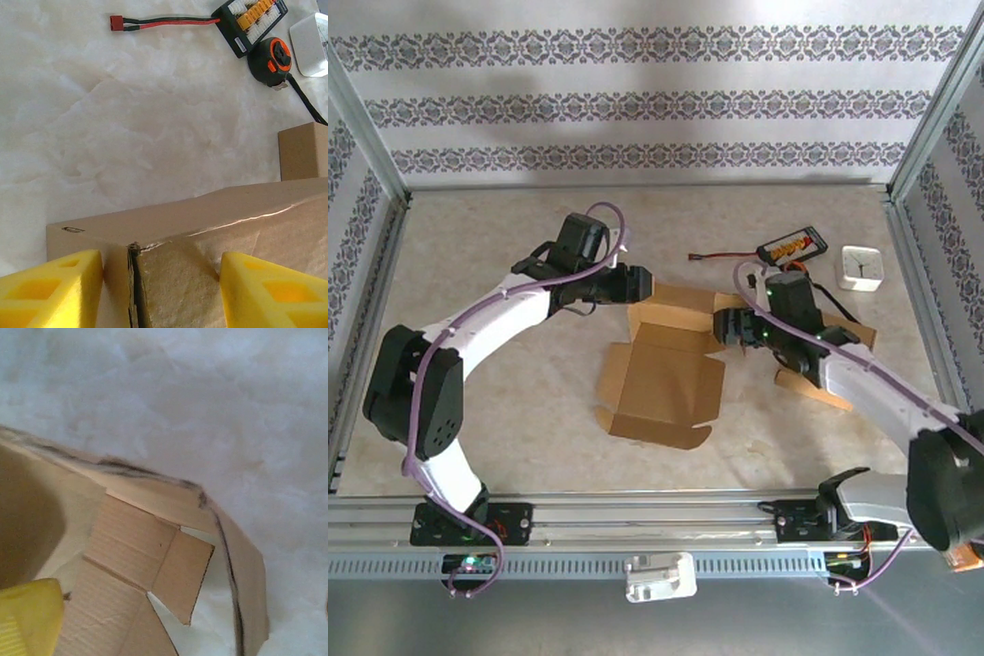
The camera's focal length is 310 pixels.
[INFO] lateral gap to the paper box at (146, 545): Left by 0.032 meters.
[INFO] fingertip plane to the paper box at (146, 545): 0.103 meters.
